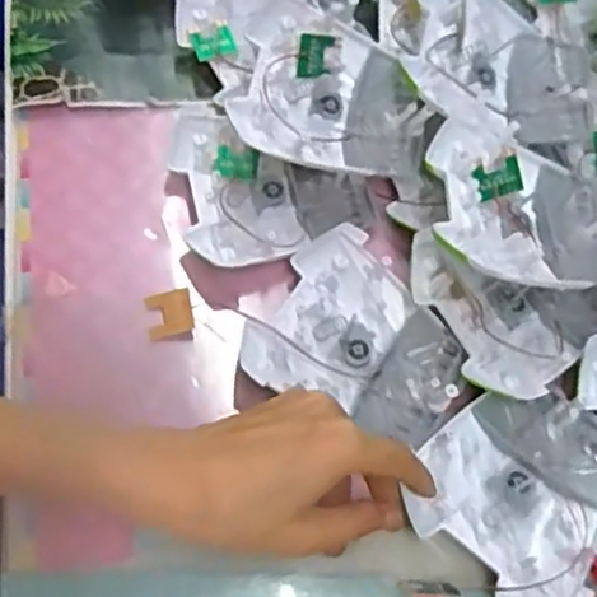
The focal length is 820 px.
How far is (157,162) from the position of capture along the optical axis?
0.473 metres

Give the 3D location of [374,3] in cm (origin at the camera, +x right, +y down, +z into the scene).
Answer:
(4.7, -18.3, 52.3)

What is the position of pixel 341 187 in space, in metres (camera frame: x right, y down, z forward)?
(0.024, -0.062, 0.471)

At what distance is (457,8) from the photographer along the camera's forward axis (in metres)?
0.478

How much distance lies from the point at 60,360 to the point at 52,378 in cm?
1.0

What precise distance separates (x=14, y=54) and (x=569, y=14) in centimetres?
34.2

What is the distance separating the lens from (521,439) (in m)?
0.423

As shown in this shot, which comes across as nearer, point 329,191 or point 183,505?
point 183,505

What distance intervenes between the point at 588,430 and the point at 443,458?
0.264ft

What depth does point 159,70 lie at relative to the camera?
50.4cm

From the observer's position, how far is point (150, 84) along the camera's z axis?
0.499 metres

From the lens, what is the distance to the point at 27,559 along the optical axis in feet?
1.242

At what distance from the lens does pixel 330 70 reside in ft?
1.529

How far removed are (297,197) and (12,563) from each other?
0.246 meters

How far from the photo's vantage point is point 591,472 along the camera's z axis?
1.367 feet

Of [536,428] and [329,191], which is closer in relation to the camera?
[536,428]

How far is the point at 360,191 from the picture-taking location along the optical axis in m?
0.473

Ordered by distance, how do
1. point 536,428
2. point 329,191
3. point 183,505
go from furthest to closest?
point 329,191
point 536,428
point 183,505

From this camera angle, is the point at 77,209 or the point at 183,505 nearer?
the point at 183,505

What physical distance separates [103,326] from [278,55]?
6.93 inches

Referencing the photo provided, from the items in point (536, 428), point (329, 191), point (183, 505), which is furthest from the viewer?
point (329, 191)

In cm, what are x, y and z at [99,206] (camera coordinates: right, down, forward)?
(-11.2, -5.2, 46.2)

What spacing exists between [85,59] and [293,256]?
18.2cm
